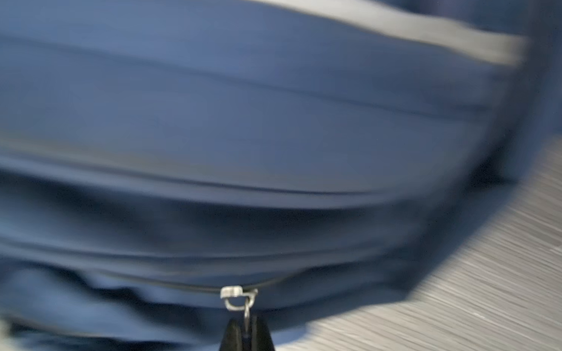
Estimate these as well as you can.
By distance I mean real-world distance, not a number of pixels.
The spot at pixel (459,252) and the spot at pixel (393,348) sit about seventy-eight millimetres from each other.
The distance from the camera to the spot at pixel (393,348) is one hundred eighty-five millimetres.
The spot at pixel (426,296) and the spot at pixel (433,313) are twelve millimetres apart.
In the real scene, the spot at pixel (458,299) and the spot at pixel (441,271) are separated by twenty-two millimetres, point to point.
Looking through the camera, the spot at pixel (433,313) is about one hundred eighty-eight millimetres away.
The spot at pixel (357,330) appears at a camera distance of one hundred eighty-two millimetres.
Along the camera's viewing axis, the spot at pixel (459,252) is one hundred ninety millimetres out.
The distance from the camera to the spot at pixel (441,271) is one hundred eighty-nine millimetres.
